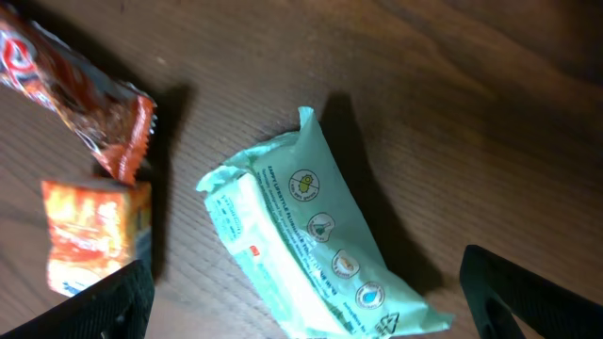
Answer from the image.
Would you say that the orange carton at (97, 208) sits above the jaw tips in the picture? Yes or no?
Yes.
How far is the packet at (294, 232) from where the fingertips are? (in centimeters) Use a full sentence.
The straight-line distance between the gripper tips and the packet at (294, 232) is 3.2 centimeters.
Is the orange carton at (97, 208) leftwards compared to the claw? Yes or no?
Yes.
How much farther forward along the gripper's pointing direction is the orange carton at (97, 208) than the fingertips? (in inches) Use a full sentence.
The gripper's remaining advance to be level with the orange carton at (97, 208) is 2.6 inches.
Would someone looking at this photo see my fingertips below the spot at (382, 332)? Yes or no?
No.
